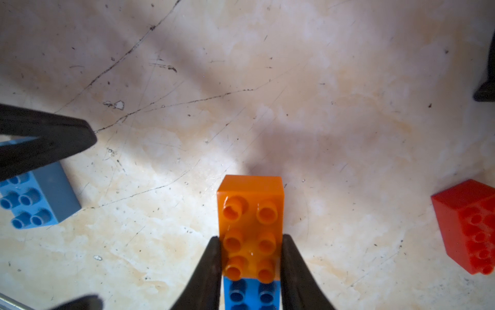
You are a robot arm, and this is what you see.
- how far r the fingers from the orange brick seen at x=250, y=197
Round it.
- 3 centimeters
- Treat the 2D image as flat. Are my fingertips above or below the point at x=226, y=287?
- above
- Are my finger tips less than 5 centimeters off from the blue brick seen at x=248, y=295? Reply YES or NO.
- YES
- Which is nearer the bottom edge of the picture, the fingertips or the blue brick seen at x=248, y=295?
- the blue brick seen at x=248, y=295
